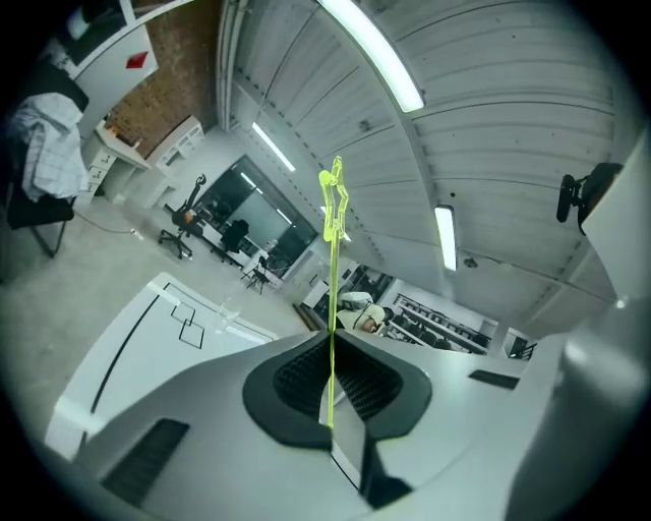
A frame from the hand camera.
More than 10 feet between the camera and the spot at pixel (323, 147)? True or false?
False.
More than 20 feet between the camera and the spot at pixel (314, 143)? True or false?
False.
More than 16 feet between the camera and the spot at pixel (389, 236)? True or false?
False.
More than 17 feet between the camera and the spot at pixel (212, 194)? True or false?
False.
